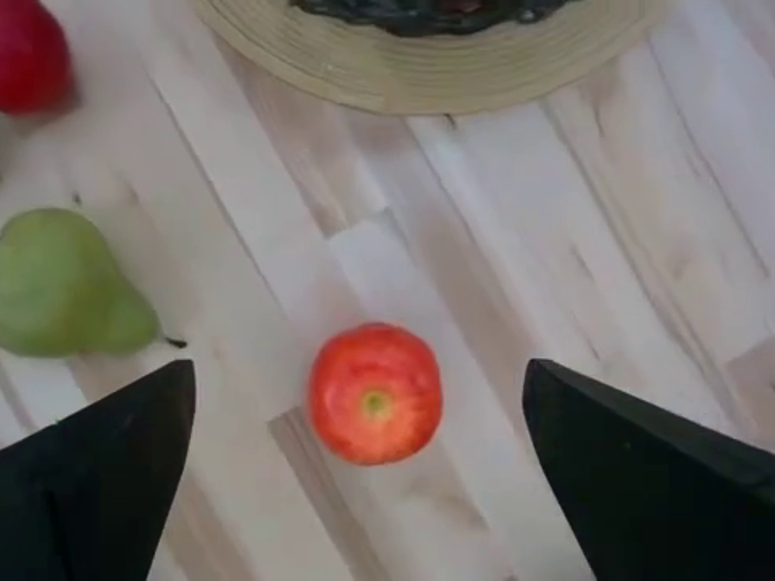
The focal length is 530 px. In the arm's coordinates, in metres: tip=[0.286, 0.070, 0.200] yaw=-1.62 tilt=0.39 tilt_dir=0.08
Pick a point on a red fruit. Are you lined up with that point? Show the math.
Red fruit: at (377, 392)
Spot straight below the gripper: (351, 339)
Gap right in the image ≈ 0.012 m
Gap up in the image ≈ -0.025 m
Image right, in the arm's axes = (cos(yaw), sin(yaw)) = (cos(-1.62), sin(-1.62)) = (-0.049, -0.999)
Image up, in the arm's axes = (-sin(yaw), cos(yaw)) = (0.999, -0.049)
Move = gap right × image right + gap up × image up = 0.012 × (-0.049, -0.999) + (-0.025) × (0.999, -0.049) = (-0.026, -0.011) m
New position = tip + move = (0.286, 0.070) + (-0.026, -0.011) = (0.260, 0.059) m
Length of the move = √((-0.026)² + (-0.011)²) = 0.028 m
Lined up (within 0.02 m)? 0.028 ≥ 0.02, so no
